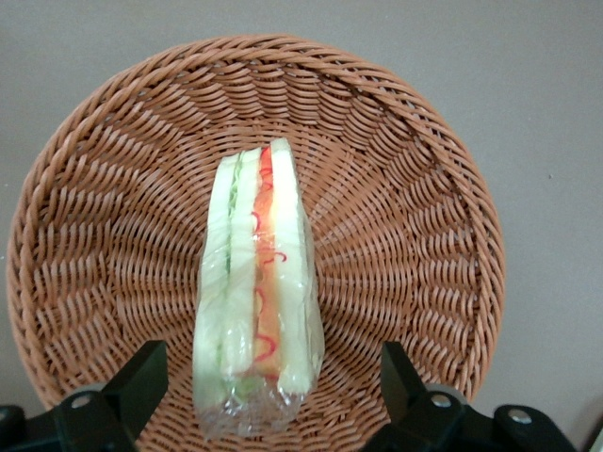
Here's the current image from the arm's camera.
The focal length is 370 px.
> How far from the camera would you say point [493, 433] is?
9.7 centimeters
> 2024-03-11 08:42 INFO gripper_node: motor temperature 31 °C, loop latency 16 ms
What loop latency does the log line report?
The log line reports a loop latency of 16 ms.
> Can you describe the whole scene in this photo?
A plastic-wrapped sandwich with white bread and layers of green and orange-red filling lies in a round, brown woven basket. The basket rests on a plain grey surface. Two black gripper fingers reach in from the bottom corners.
> In this picture, how far from the camera is the sandwich seen at [256, 283]?
16.1 centimeters
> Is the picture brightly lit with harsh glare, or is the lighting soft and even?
Soft and even
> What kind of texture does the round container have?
Woven, wicker-like
